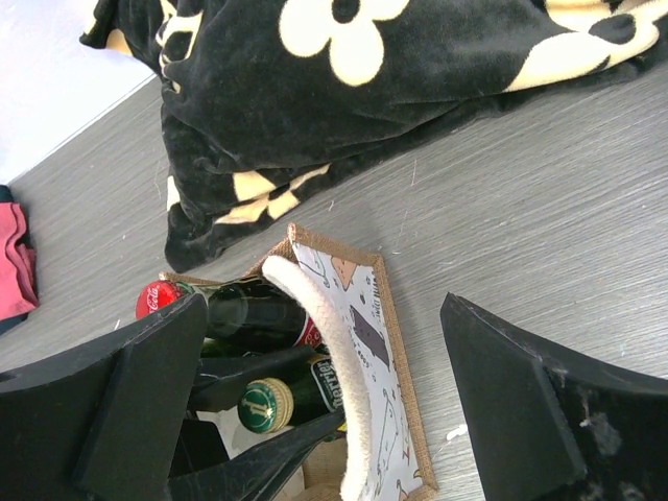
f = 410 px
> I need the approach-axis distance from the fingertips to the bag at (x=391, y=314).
Something like 0.122 m.
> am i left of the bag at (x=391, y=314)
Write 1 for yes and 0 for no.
1
